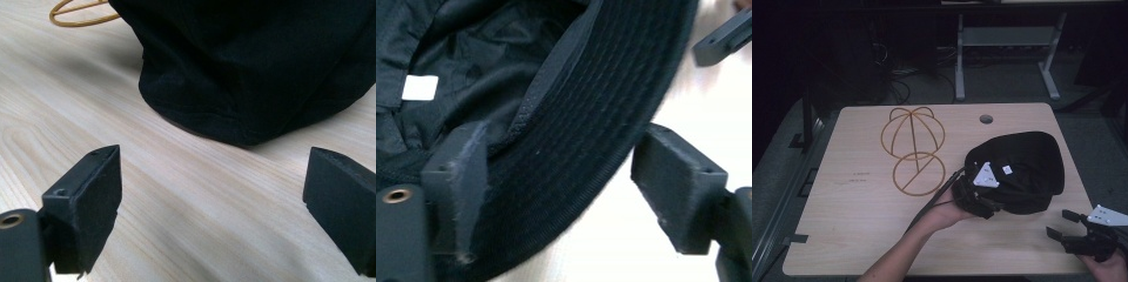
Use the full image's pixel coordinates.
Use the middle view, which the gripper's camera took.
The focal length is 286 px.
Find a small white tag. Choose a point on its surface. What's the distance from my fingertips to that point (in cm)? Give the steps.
Where the fingertips would meet: at (559, 142), depth ≈ 11.4 cm
Small white tag: at (420, 87), depth ≈ 25.2 cm
Forward = object depth − fingertip depth = 25.2 − 11.4 = 13.8 cm
Right of the fingertips ≈ -11.1 cm
Down from the fingertips ≈ -4.0 cm
Straight-line distance = √(forward² + right² + down²) = √(13.8² + (-11.1)² + (-4.0)²) = 18.2 cm
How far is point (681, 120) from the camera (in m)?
0.226
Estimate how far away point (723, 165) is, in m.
0.205
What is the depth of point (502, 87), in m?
0.237
